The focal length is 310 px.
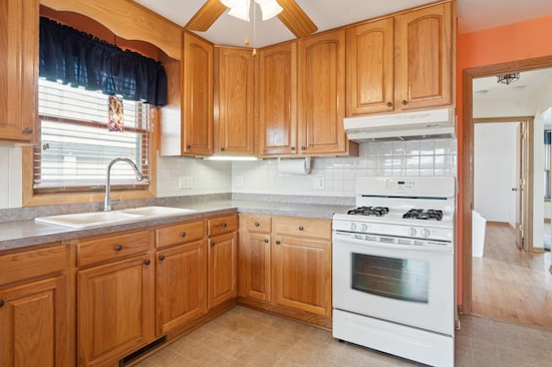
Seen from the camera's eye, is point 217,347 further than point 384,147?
No

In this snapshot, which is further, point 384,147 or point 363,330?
point 384,147

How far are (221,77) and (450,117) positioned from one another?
193cm

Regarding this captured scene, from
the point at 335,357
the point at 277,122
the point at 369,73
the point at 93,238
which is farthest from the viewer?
the point at 277,122

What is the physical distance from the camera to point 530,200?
4561mm

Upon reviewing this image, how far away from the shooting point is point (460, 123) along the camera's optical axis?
2.52m

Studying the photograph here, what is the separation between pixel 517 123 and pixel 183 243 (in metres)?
6.72

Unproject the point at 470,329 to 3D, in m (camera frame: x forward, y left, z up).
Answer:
(2.33, -1.51, -1.14)

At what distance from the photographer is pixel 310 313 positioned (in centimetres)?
239

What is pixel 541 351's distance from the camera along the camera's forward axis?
79.0 inches

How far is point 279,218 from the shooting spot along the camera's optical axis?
97.7 inches

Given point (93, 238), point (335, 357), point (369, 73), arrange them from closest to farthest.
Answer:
point (93, 238)
point (335, 357)
point (369, 73)

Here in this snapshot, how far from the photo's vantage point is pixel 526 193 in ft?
15.2

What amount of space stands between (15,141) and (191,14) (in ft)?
4.76

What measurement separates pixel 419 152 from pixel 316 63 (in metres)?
1.15

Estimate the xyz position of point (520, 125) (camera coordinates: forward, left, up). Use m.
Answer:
(5.05, -4.12, 0.97)

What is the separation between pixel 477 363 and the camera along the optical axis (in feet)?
6.23

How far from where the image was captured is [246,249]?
8.77ft

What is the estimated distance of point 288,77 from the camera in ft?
9.12

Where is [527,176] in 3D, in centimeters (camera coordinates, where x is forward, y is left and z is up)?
(459, -386, 10)

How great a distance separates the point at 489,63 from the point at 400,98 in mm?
918

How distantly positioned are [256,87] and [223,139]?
60cm

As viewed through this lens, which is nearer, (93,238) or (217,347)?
(93,238)
